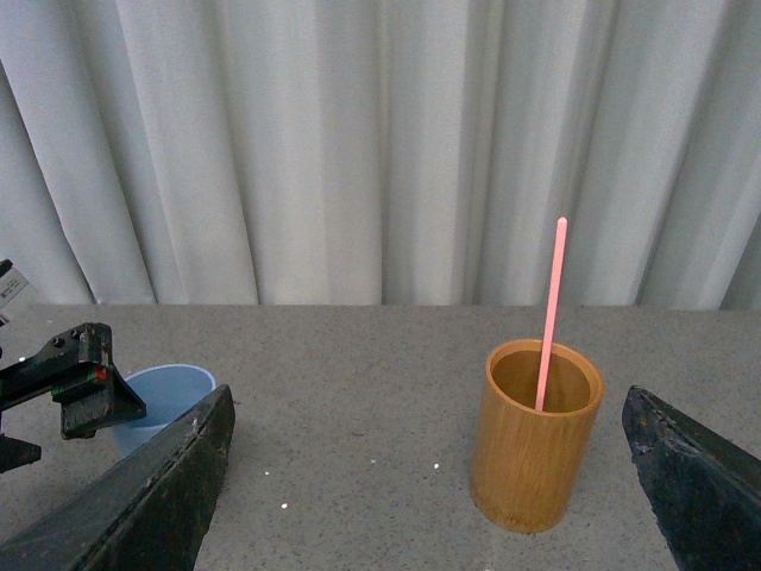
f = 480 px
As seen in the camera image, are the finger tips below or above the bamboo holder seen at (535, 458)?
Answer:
above
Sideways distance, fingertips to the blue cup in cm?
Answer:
left by 18.3 centimeters
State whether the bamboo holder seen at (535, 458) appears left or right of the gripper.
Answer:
right
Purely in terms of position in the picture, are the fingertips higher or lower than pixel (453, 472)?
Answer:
higher
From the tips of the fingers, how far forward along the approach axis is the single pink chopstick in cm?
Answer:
22.6 centimeters
